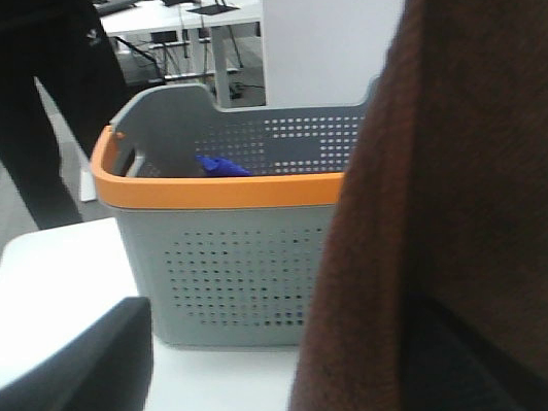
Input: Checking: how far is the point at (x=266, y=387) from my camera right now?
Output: about 348 mm
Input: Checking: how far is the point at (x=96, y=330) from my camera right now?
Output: about 99 mm
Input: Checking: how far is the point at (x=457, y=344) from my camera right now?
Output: about 93 mm
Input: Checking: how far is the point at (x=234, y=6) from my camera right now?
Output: about 1635 mm
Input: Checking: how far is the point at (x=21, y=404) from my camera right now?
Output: about 74 mm
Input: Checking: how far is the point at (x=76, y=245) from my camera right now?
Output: about 473 mm
